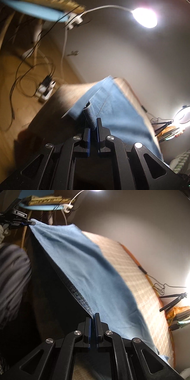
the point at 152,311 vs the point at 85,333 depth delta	24 centimetres
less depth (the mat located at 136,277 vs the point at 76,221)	The mat located at 136,277
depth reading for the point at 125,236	62 centimetres
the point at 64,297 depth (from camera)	16 centimetres
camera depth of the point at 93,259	24 centimetres
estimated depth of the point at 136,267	46 centimetres
